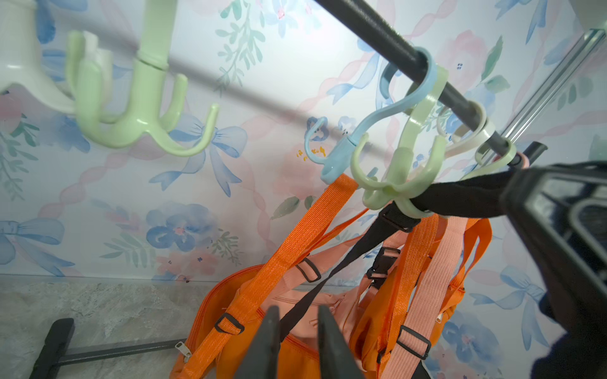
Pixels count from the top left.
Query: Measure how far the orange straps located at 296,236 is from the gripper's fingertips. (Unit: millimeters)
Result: 136
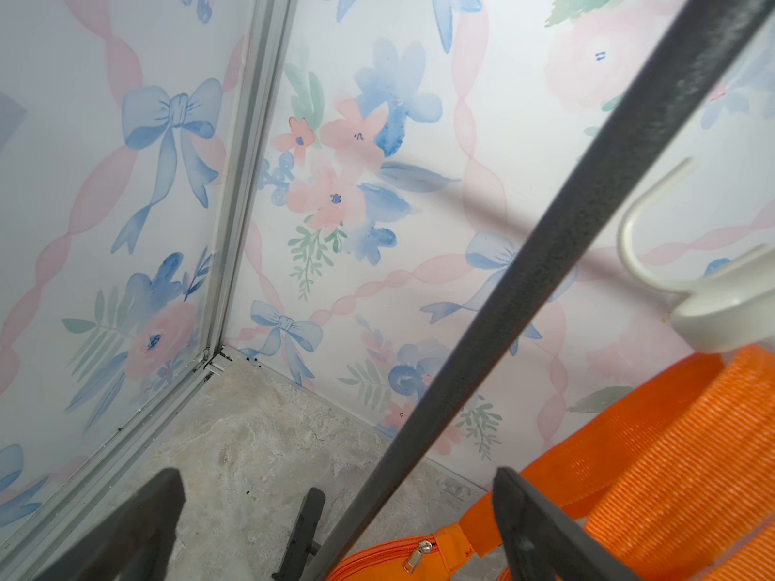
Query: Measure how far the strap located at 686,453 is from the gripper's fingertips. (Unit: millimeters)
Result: 138
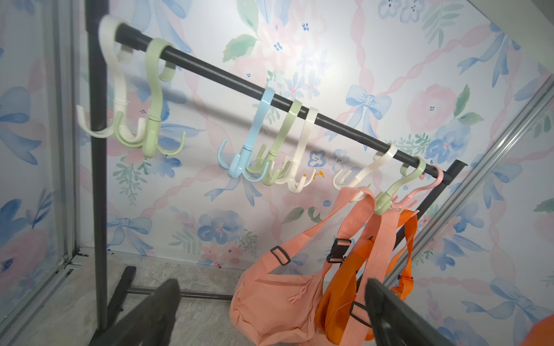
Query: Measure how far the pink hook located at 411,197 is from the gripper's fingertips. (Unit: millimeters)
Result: 443
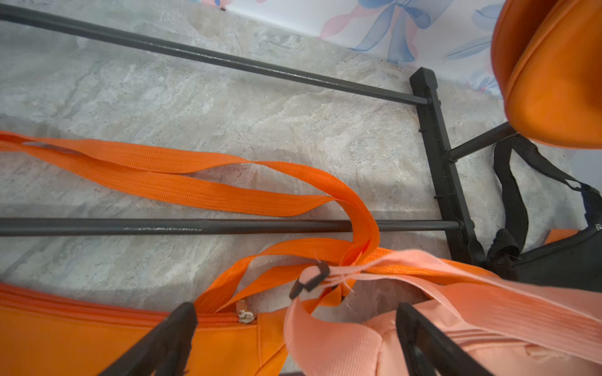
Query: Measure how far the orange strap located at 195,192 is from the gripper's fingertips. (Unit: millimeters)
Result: 153
